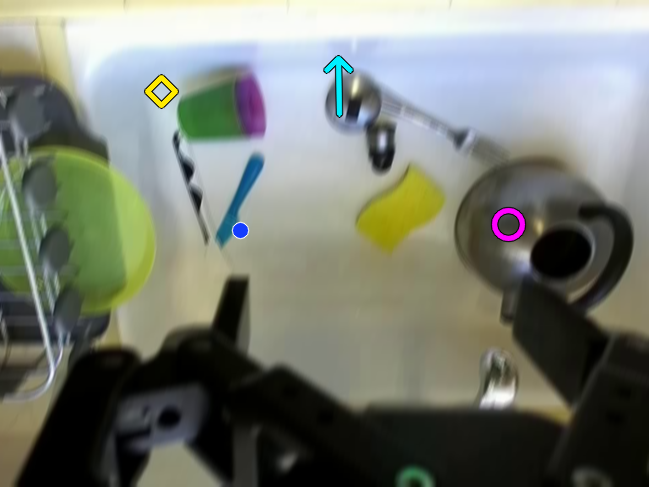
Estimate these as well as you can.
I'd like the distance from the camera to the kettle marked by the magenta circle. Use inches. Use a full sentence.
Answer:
The kettle marked by the magenta circle sits 25.9 inches from the camera.
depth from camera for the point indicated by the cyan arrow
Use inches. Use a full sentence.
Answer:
In this image, the depth of the point indicated by the cyan arrow is roughly 25.9 inches.
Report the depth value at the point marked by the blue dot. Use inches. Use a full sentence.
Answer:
In this image, the depth of the point marked by the blue dot is roughly 29.1 inches.
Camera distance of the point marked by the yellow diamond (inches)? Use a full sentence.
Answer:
The point marked by the yellow diamond lies at roughly 26.0 inches from the camera.
